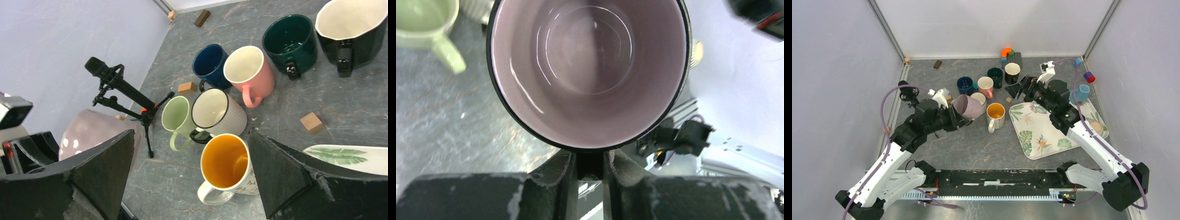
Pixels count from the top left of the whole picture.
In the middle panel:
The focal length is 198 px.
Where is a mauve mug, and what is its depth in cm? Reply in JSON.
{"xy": [588, 69], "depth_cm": 13.6}
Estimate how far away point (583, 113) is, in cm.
12.1
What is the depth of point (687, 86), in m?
0.748
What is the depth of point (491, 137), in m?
0.313
